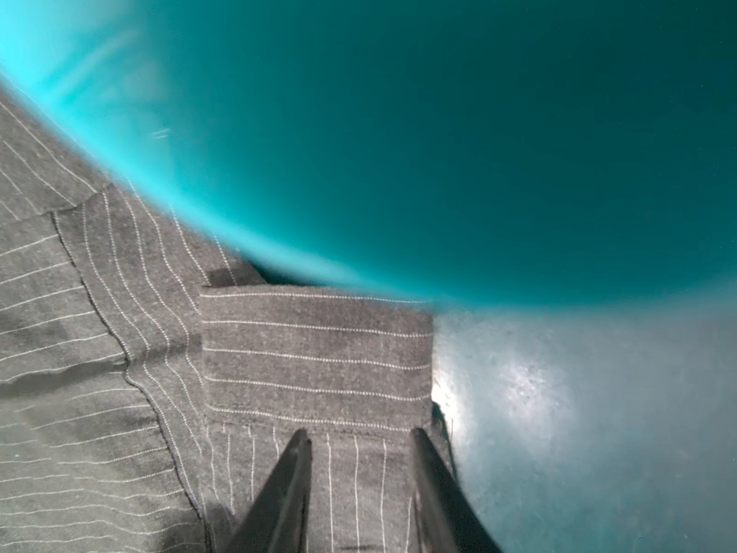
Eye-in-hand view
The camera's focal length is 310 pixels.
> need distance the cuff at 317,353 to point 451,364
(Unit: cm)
5.4 cm
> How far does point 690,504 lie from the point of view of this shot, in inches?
5.2 in
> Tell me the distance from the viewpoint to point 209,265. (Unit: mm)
131 mm
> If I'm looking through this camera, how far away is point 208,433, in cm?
14.1 cm
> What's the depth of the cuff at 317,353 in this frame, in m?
0.125 m
